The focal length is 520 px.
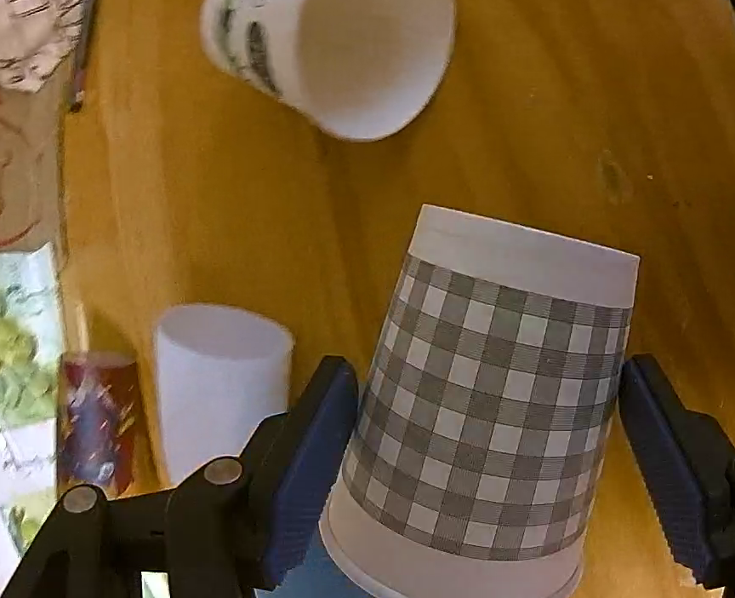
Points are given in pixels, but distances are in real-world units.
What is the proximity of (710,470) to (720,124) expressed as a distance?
12.0 centimetres

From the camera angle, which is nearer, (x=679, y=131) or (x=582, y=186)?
(x=679, y=131)

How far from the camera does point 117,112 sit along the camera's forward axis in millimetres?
324

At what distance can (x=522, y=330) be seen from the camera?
9.1 centimetres

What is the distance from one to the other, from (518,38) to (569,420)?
0.138m

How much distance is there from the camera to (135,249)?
0.317m

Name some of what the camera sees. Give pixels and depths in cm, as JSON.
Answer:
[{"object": "panda-print cup", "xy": [330, 29], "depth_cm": 14.5}, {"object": "grey checked paper cup", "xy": [483, 421], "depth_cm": 9.2}, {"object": "wooden table", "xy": [568, 3], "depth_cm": 15.1}, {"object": "white cup", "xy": [219, 387], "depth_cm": 20.3}, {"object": "red patterned cup", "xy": [96, 421], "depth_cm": 29.1}]

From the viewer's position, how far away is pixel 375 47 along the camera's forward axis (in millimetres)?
163

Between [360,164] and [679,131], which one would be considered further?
[360,164]

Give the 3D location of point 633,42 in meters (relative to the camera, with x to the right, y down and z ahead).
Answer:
(0.086, -0.085, 0.141)

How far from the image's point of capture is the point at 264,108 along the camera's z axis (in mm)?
238

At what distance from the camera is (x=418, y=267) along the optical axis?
104 millimetres

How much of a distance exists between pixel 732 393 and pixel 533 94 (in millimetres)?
124

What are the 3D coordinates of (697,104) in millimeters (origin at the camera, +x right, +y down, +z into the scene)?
(103, -61, 133)

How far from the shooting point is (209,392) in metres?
0.204

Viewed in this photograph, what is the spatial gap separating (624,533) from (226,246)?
22.3 centimetres

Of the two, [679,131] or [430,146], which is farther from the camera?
[430,146]

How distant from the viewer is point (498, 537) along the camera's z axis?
9.1cm
